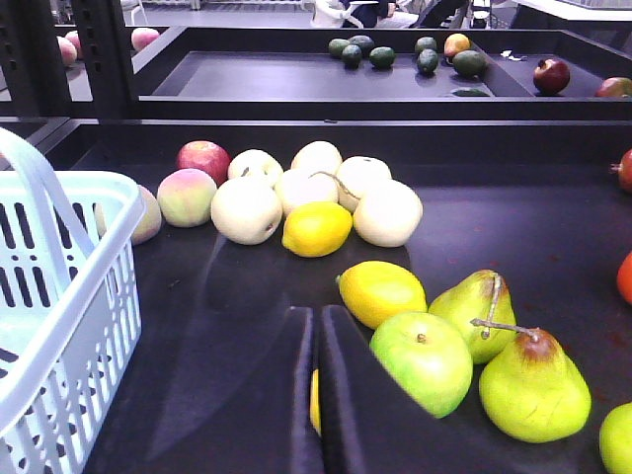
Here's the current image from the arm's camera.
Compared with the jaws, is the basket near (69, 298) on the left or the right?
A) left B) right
A
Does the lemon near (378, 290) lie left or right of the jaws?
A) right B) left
A
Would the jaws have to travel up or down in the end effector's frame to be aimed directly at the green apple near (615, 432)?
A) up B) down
B
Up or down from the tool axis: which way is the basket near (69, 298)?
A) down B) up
A
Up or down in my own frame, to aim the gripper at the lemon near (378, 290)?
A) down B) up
A
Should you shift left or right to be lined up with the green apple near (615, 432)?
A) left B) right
B
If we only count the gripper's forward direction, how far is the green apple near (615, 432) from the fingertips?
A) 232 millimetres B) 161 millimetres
B
